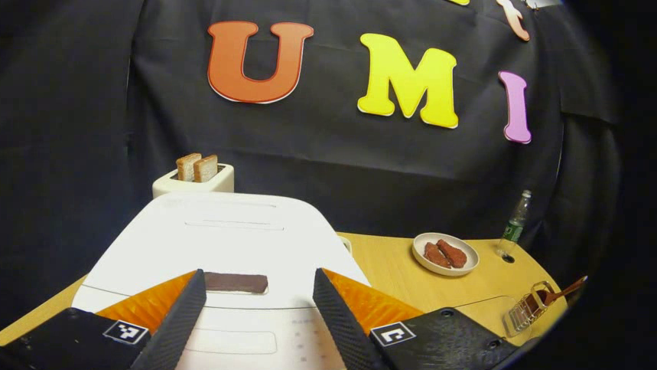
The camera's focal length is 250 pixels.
Depth estimate for the point at 398,196, please. In metres, please. Just the number. 0.78
Depth estimate for the point at 216,300, please. In metres, please. Just the number. 0.15
Depth estimate for the dark display strip seen at 235,283, please. In metres, please. Just the number. 0.17
Depth estimate for the point at 170,309, please. In metres, please. Just the number. 0.08
